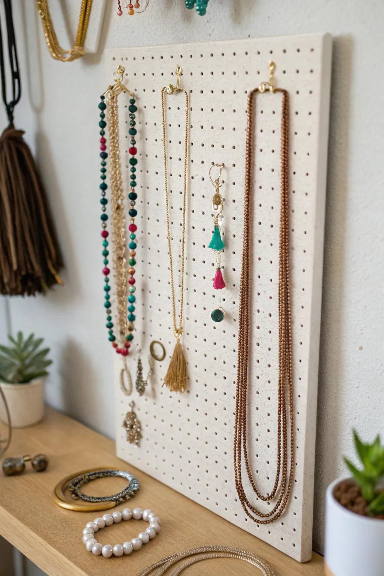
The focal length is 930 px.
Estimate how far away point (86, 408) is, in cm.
99.2
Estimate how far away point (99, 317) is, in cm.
94.2
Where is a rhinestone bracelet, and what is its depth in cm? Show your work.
Pixel: (103, 474)
Opposite edges: (68, 486), (139, 485)
Size in pixels = √((139 - 68)² + (486 - 485)²) = 71 px
True size ≈ 6.5 cm
Depth = focal length × true size / size in pixels = 930 × 6.5 / 71 = 85.1 cm
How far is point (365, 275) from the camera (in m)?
0.689
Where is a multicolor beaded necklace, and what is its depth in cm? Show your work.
Pixel: (119, 216)
Opposite edges: (119, 66), (121, 354)
Size in pixels = √((121 - 119)² + (354 - 66)²) = 288 px
True size ≈ 25.9 cm
Depth = focal length × true size / size in pixels = 930 × 25.9 / 288 = 83.6 cm
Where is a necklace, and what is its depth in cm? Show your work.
Pixel: (282, 332)
Opposite edges: (264, 522), (272, 62)
Size in pixels = √((272 - 264)² + (522 - 62)²) = 460 px
True size ≈ 35.8 cm
Depth = focal length × true size / size in pixels = 930 × 35.8 / 460 = 72.4 cm
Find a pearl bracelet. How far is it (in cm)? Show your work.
Pixel: (116, 519)
Opposite edges: (83, 542), (159, 521)
Size in pixels = √((159 - 83)² + (542 - 521)²) = 79 px
True size ≈ 6.6 cm
Depth = focal length × true size / size in pixels = 930 × 6.6 / 79 = 77.7 cm
